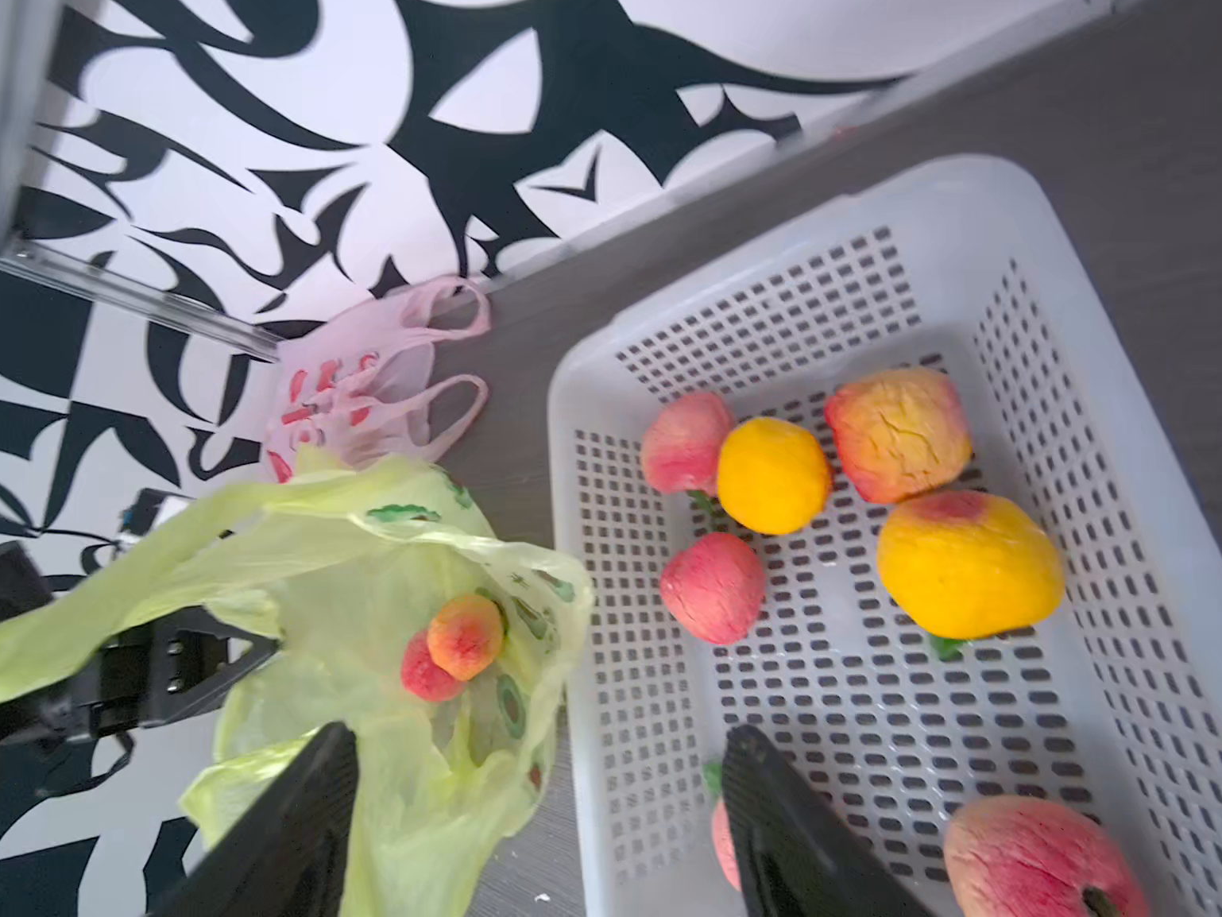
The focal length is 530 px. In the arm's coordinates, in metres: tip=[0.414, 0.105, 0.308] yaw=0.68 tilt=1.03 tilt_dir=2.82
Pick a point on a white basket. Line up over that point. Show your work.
White basket: at (1124, 713)
Going straight down, the gripper lands at: (898, 683)
Error right in the image ~ 0.085 m
Error up in the image ~ -0.006 m
Image right, in the arm's axes = (cos(yaw), sin(yaw)) = (cos(0.68), sin(0.68)) = (0.778, 0.629)
Image up, in the arm's axes = (-sin(yaw), cos(yaw)) = (-0.629, 0.778)
Move = error right * image right + error up * image up = 0.085 * (0.778, 0.629) + (-0.006) * (-0.629, 0.778) = (0.070, 0.049) m
Target = tip + move = (0.414, 0.105) + (0.070, 0.049) = (0.484, 0.154) m
Length of the move = sqrt(0.070**2 + 0.049**2) = 0.085 m
Already lined up (within 0.02 m)? 0.085 >= 0.02, so no
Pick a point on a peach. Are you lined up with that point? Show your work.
Peach: at (896, 422)
Going straight down, the gripper lands at: (898, 683)
Error right in the image ~ 0.034 m
Error up in the image ~ 0.114 m
Image right, in the arm's axes = (cos(yaw), sin(yaw)) = (cos(0.68), sin(0.68)) = (0.778, 0.629)
Image up, in the arm's axes = (-sin(yaw), cos(yaw)) = (-0.629, 0.778)
Move = error right * image right + error up * image up = 0.034 * (0.778, 0.629) + 0.114 * (-0.629, 0.778) = (-0.045, 0.110) m
Target = tip + move = (0.414, 0.105) + (-0.045, 0.110) = (0.369, 0.215) m
Length of the move = sqrt((-0.045)**2 + 0.110**2) = 0.119 m
Lined up (within 0.02 m)? 0.119 >= 0.02, so no
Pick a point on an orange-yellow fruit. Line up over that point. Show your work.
Orange-yellow fruit: at (971, 567)
Going straight down, the gripper lands at: (898, 683)
Error right in the image ~ 0.049 m
Error up in the image ~ 0.048 m
Image right, in the arm's axes = (cos(yaw), sin(yaw)) = (cos(0.68), sin(0.68)) = (0.778, 0.629)
Image up, in the arm's axes = (-sin(yaw), cos(yaw)) = (-0.629, 0.778)
Move = error right * image right + error up * image up = 0.049 * (0.778, 0.629) + 0.048 * (-0.629, 0.778) = (0.008, 0.068) m
Target = tip + move = (0.414, 0.105) + (0.008, 0.068) = (0.422, 0.173) m
Length of the move = sqrt(0.008**2 + 0.068**2) = 0.068 m
Already lined up (within 0.02 m)? 0.068 >= 0.02, so no
